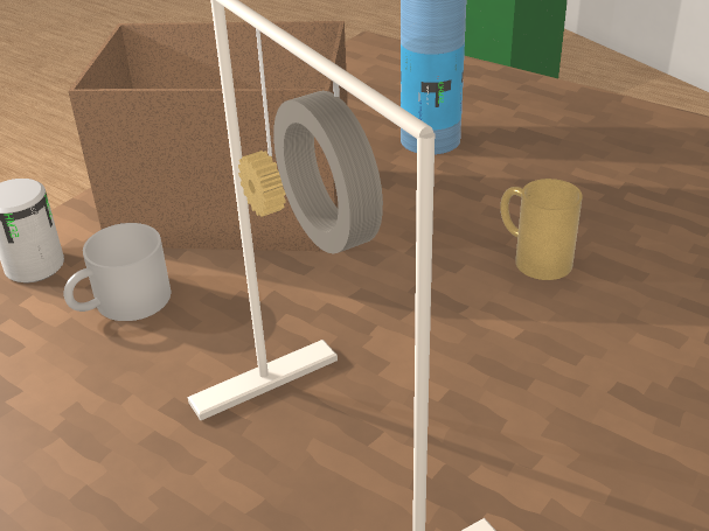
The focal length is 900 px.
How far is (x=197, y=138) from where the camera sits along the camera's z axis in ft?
3.411

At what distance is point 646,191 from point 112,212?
69.5 cm

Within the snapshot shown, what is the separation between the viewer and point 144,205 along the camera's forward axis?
1103 millimetres

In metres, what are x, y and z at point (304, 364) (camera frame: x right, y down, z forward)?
(-0.053, 0.104, 0.943)

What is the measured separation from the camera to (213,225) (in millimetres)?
1114

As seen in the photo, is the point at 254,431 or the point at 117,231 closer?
the point at 254,431

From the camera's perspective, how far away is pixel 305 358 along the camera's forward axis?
0.950 meters

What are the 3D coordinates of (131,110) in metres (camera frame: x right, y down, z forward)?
(-0.257, -0.179, 1.024)

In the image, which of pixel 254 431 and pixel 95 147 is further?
pixel 95 147

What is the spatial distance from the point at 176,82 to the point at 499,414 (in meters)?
0.637

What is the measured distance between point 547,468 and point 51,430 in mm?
485

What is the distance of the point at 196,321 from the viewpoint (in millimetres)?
1023

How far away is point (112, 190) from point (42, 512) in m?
0.424

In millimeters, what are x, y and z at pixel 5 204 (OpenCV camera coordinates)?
(-406, -71, 1030)

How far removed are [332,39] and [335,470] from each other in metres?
0.579

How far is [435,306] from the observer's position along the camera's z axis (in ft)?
3.386

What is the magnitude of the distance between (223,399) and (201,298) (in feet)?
0.611

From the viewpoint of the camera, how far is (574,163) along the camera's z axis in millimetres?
1272

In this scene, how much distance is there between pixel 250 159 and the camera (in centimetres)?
70.7

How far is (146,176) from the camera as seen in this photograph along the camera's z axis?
1.077m
